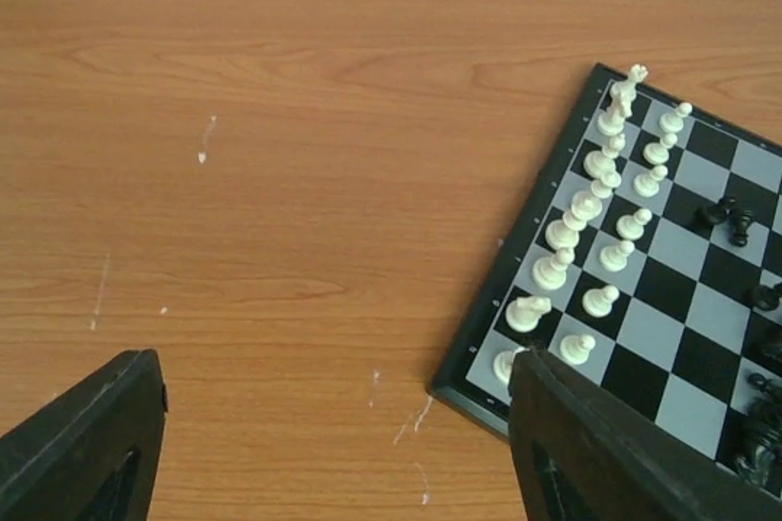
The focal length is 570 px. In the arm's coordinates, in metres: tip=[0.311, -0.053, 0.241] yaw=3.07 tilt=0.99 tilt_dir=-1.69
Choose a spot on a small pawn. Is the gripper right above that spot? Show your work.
Small pawn: at (614, 257)
Spot straight below the gripper: (307, 484)
Offset right in the image ≈ 0.182 m
Offset up in the image ≈ 0.119 m
Image right, in the arm's axes = (cos(yaw), sin(yaw)) = (cos(3.07), sin(3.07)) = (-0.997, 0.072)
Image up, in the arm's axes = (-sin(yaw), cos(yaw)) = (-0.072, -0.997)
Move = offset right × image right + offset up × image up = 0.182 × (-0.997, 0.072) + 0.119 × (-0.072, -0.997) = (-0.190, -0.106) m
Goal = tip + move = (0.311, -0.053) + (-0.190, -0.106) = (0.121, -0.159) m
Length of the move = √((-0.190)² + (-0.106)²) = 0.218 m
Lined up (within 0.02 m)? 0.218 ≥ 0.02, so no
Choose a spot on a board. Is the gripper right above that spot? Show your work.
Board: at (675, 351)
Spot straight below the gripper: (307, 484)
Offset right in the image ≈ 0.206 m
Offset up in the image ≈ 0.064 m
Image right, in the arm's axes = (cos(yaw), sin(yaw)) = (cos(3.07), sin(3.07)) = (-0.997, 0.072)
Image up, in the arm's axes = (-sin(yaw), cos(yaw)) = (-0.072, -0.997)
Move = offset right × image right + offset up × image up = 0.206 × (-0.997, 0.072) + 0.064 × (-0.072, -0.997) = (-0.210, -0.049) m
Goal = tip + move = (0.311, -0.053) + (-0.210, -0.049) = (0.101, -0.102) m
Length of the move = √((-0.210)² + (-0.049)²) = 0.216 m
Lined up (within 0.02 m)? 0.216 ≥ 0.02, so no
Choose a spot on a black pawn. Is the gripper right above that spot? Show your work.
Black pawn: at (742, 218)
Spot straight below the gripper: (307, 484)
Offset right in the image ≈ 0.268 m
Offset up in the image ≈ 0.145 m
Image right, in the arm's axes = (cos(yaw), sin(yaw)) = (cos(3.07), sin(3.07)) = (-0.997, 0.072)
Image up, in the arm's axes = (-sin(yaw), cos(yaw)) = (-0.072, -0.997)
Move = offset right × image right + offset up × image up = 0.268 × (-0.997, 0.072) + 0.145 × (-0.072, -0.997) = (-0.278, -0.125) m
Goal = tip + move = (0.311, -0.053) + (-0.278, -0.125) = (0.033, -0.178) m
Length of the move = √((-0.278)² + (-0.125)²) = 0.305 m
Lined up (within 0.02 m)? 0.305 ≥ 0.02, so no
